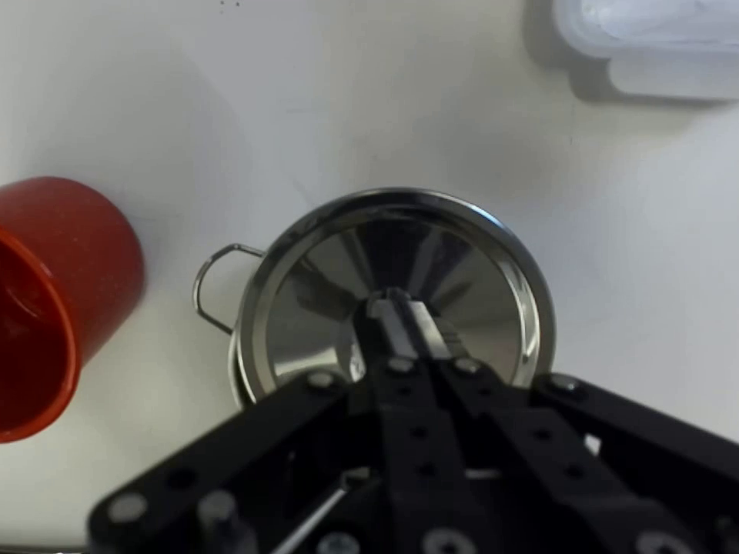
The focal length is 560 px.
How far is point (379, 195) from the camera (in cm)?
17.0
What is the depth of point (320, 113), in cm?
22.9
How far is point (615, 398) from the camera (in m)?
0.117
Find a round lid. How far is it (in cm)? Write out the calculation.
Position in the image: (407, 239)
Opposite edges: (243, 297), (544, 283)
Size in the image = √((544 − 243)² + (297 − 283)²) = 301 px
Actual size ≈ 9.4 cm
Distance from the camera = focal length × actual size ÷ size in the image = 560 × 9.4 ÷ 301 = 17.5 cm
